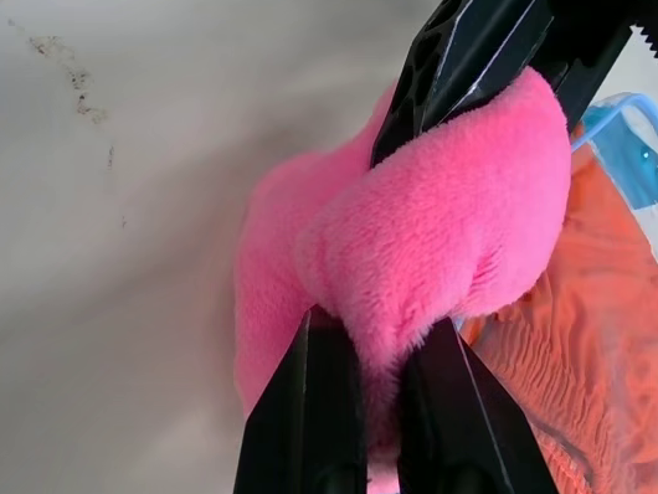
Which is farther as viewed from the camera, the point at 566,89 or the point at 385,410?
the point at 566,89

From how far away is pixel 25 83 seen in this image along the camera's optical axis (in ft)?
0.450

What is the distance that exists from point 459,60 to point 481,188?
29 millimetres

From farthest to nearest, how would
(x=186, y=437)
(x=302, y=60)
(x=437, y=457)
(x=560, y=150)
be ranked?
(x=302, y=60) > (x=186, y=437) > (x=560, y=150) > (x=437, y=457)

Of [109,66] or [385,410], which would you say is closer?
[385,410]

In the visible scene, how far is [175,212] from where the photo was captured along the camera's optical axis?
150mm

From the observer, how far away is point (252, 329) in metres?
0.114

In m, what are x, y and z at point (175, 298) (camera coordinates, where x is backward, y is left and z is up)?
(-0.143, 0.044, -0.015)

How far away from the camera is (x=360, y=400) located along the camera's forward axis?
64 millimetres

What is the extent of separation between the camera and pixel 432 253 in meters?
0.071

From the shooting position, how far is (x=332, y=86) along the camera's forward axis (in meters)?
0.198

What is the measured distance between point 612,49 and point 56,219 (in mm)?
148

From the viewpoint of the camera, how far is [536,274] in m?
0.088

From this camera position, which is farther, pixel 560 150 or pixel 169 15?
pixel 169 15

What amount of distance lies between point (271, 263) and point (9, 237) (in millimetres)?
72

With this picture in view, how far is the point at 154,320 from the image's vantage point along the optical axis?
0.452 ft

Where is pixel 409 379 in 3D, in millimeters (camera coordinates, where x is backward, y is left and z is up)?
(-66, -11, -18)

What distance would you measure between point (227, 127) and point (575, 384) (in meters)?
0.153

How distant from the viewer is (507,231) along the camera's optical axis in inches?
3.15

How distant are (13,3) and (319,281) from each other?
126 millimetres

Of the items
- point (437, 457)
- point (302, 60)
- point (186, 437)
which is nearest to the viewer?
point (437, 457)

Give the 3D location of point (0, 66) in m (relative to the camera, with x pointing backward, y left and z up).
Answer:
(-0.134, 0.087, 0.048)
